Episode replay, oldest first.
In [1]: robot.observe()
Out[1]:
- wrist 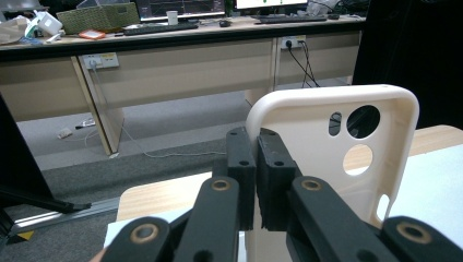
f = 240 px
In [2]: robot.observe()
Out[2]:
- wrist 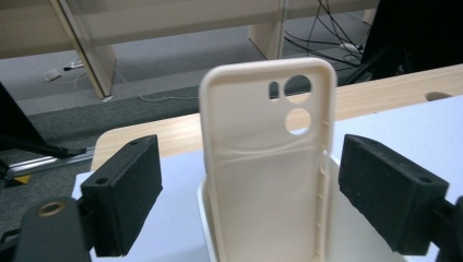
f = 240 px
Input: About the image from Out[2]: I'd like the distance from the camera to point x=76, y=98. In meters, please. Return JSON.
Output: {"result_m": 1.52}
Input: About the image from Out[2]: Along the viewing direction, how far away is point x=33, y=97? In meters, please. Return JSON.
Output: {"result_m": 1.53}
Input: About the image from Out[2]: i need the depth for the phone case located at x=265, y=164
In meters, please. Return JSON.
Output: {"result_m": 0.16}
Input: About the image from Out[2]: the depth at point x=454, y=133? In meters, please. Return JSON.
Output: {"result_m": 0.32}
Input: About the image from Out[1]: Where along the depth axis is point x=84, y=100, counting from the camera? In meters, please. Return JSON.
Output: {"result_m": 1.43}
